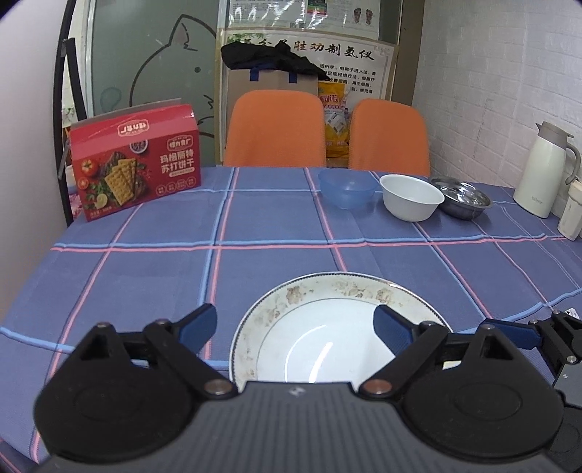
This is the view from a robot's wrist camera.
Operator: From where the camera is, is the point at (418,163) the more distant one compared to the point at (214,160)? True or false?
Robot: False.
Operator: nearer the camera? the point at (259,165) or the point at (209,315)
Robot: Closer: the point at (209,315)
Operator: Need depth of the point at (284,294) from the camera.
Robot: 0.227 m, roughly.
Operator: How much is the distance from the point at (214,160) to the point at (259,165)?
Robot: Around 0.672 m, point to point.
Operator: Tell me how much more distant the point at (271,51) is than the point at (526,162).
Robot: It's 0.496 m farther away.
